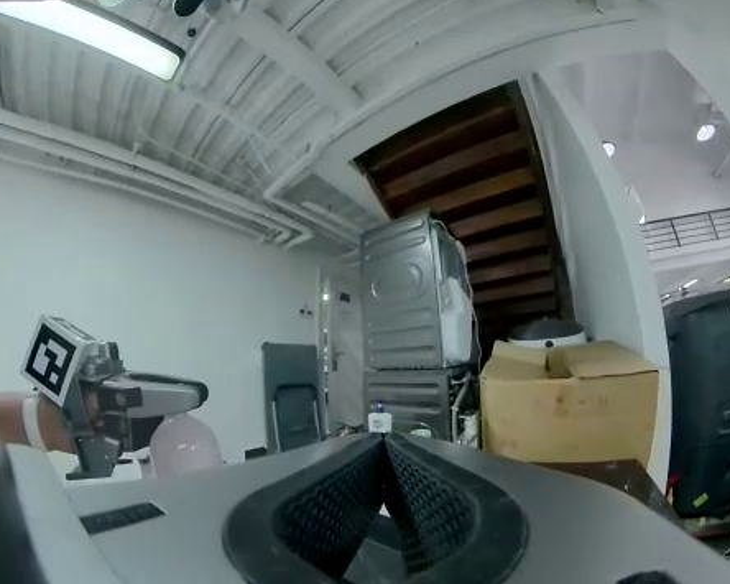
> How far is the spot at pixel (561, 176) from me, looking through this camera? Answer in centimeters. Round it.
Around 135cm.
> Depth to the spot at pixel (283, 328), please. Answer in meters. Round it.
Its depth is about 2.61m.
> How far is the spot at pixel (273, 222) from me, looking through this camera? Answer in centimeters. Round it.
About 241cm from the camera.
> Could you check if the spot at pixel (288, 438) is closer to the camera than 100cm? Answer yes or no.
no
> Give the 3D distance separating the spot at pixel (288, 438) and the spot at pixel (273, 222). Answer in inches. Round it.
I'd say 82in.
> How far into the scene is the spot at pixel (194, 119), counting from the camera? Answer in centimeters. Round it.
The depth is 152cm.
